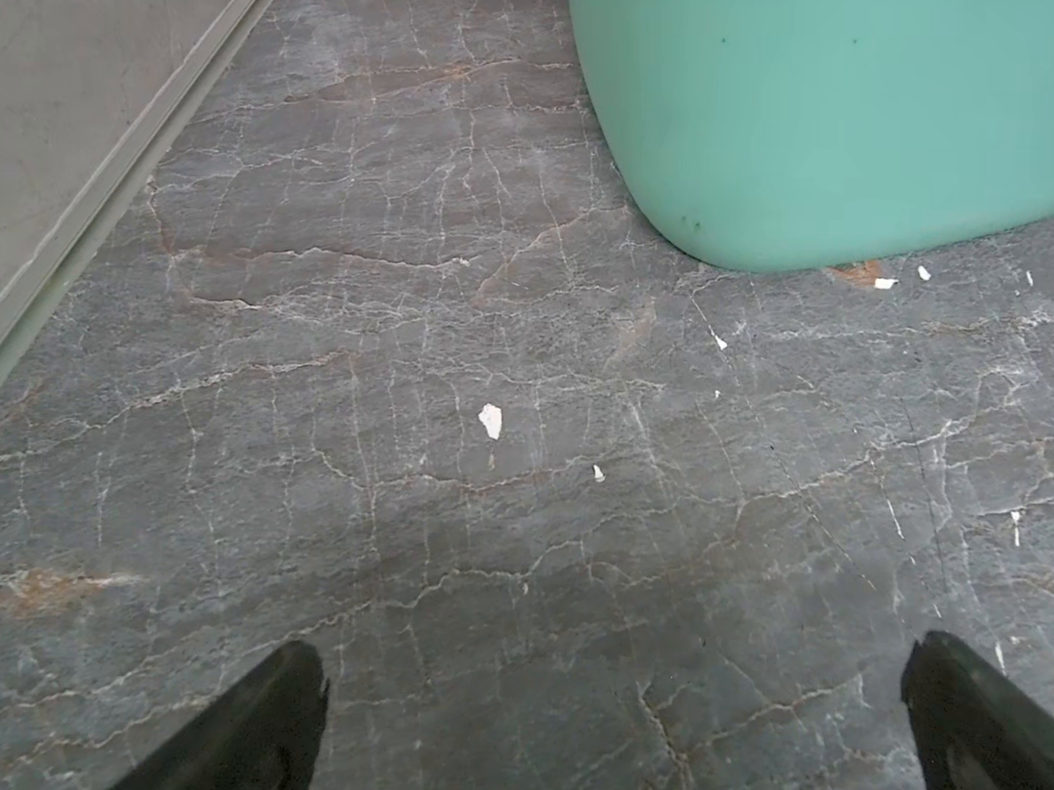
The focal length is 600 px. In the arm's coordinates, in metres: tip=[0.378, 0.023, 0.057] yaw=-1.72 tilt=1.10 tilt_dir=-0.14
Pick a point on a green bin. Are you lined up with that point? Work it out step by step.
Green bin: pixel (897, 37)
Spot straight below the gripper: (613, 727)
Error right in the picture ~ 0.059 m
Error up in the picture ~ 0.105 m
Picture right, in the arm's axes = (cos(yaw), sin(yaw)) = (cos(-1.72), sin(-1.72)) = (-0.149, -0.989)
Picture up, in the arm's axes = (-sin(yaw), cos(yaw)) = (0.989, -0.149)
Move = error right * picture right + error up * picture up = 0.059 * (-0.149, -0.989) + 0.105 * (0.989, -0.149) = (0.095, -0.074) m
New position = tip + move = (0.378, 0.023) + (0.095, -0.074) = (0.473, -0.051) m
Distance to move = sqrt(0.095**2 + (-0.074)**2) = 0.120 m
Lined up (within 0.02 m)? 0.120 >= 0.02, so no
